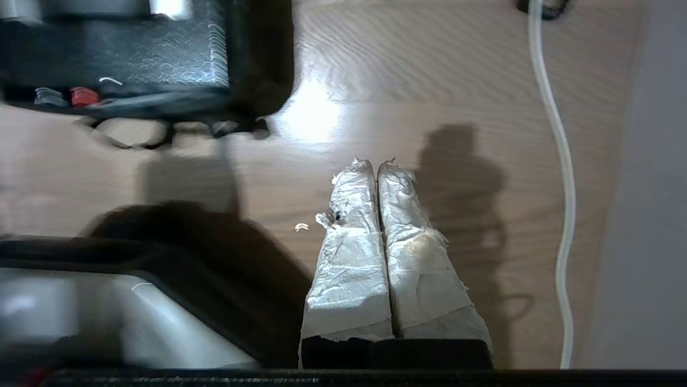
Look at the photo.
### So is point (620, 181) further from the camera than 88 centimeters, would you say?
no

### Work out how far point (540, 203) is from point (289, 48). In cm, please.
Close to 44.3 centimeters.

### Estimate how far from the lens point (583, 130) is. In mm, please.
Estimated at 502 millimeters.

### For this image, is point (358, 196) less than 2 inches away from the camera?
no

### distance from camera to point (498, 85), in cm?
It's 49.8 centimeters away.

